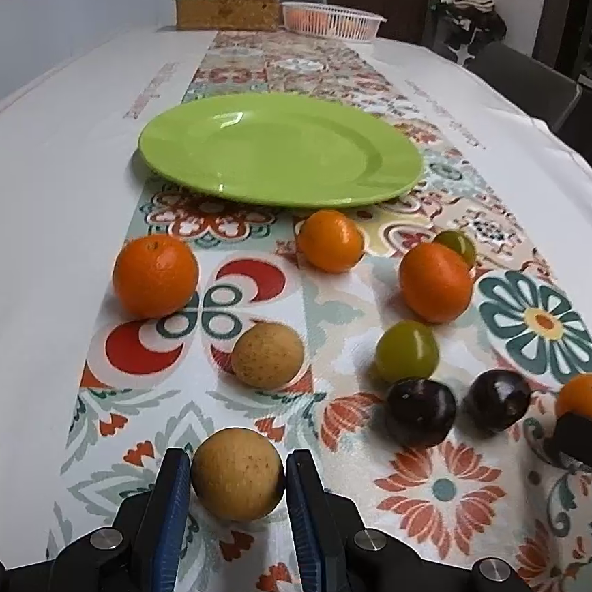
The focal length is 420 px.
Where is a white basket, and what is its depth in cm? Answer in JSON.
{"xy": [333, 20], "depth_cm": 72.9}
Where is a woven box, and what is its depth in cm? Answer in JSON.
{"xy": [227, 11], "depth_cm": 74.6}
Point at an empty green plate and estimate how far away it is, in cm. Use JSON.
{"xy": [311, 131], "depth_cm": 32.3}
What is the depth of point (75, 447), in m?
0.15
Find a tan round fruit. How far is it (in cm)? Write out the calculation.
Location: (237, 482)
Edges: (237, 427), (237, 522)
Size in pixels = 522 - 427 = 95 px
True size: about 2.8 cm
Depth = focal length * true size / size in pixels = 420 * 2.8 / 95 = 12.4 cm
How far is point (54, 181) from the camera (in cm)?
28.2
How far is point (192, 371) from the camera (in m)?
0.17
